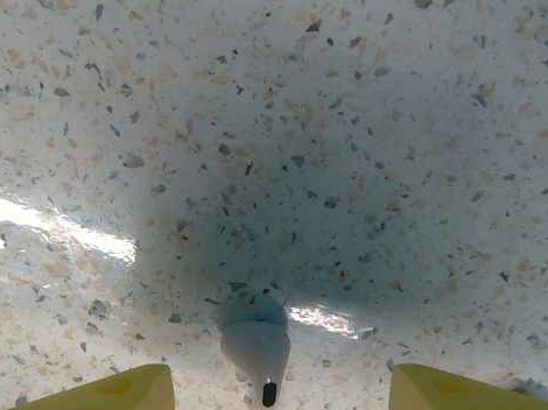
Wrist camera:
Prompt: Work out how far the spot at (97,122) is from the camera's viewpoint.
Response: Approx. 9.9 centimetres

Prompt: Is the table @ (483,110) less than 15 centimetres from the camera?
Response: Yes

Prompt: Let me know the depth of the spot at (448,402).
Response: Approx. 7.1 centimetres

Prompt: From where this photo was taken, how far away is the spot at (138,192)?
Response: Approx. 10.3 centimetres

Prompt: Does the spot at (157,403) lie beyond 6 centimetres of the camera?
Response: Yes

